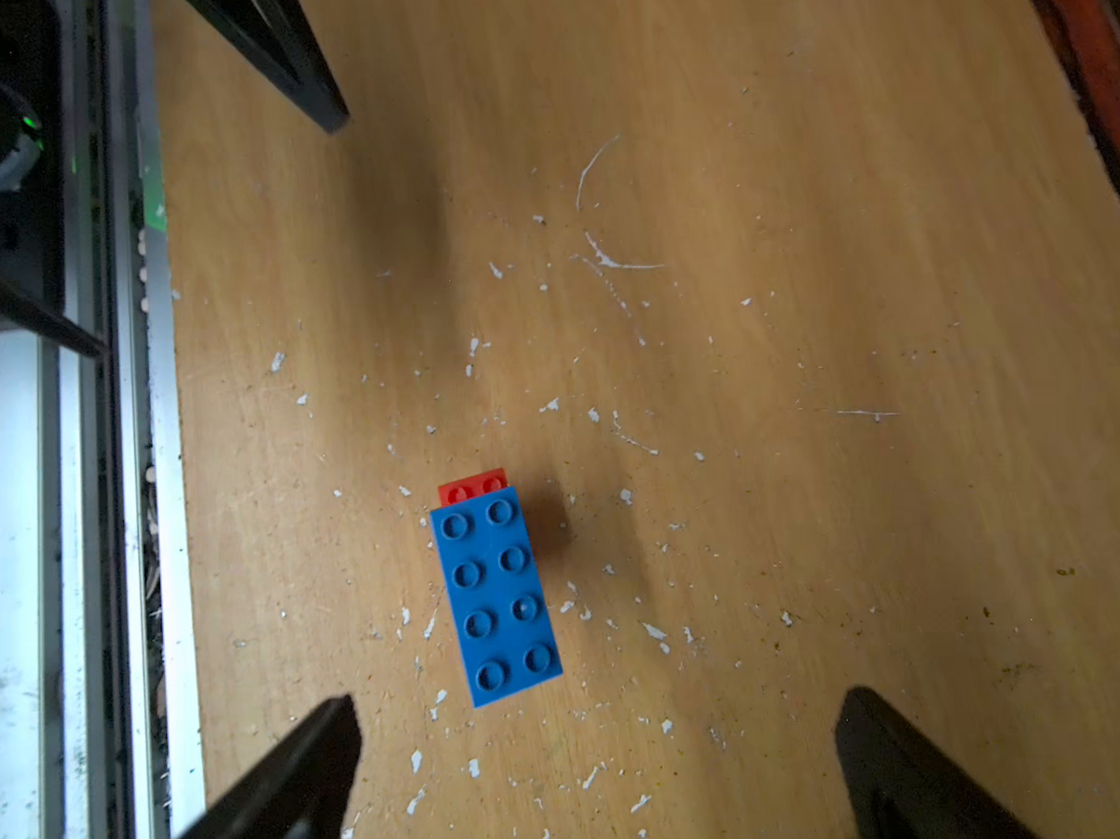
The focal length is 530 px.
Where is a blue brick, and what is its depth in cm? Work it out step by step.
Position in the image: (505, 632)
Endpoints: (451, 607), (540, 585)
Size in pixels = √((540 - 451)² + (607 - 585)²) = 92 px
True size ≈ 3.1 cm
Depth = focal length · true size / size in pixels = 530 · 3.1 / 92 = 17.9 cm
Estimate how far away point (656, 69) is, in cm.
39.2
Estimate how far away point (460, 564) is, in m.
0.181
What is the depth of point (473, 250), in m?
0.336
